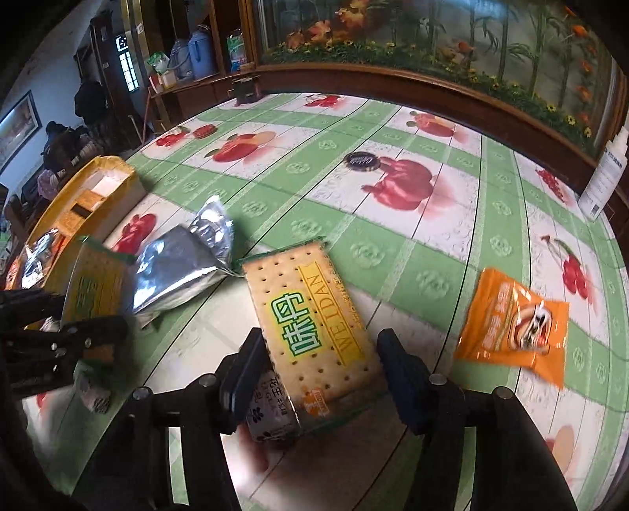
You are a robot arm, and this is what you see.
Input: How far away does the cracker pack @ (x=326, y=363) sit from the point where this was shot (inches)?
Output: 4.0 inches.
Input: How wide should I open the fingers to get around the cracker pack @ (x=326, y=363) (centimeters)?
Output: 4.6 centimeters.
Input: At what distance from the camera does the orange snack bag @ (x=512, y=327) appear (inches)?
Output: 4.2 inches.
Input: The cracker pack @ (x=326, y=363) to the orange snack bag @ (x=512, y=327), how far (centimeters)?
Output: 11.0 centimeters.
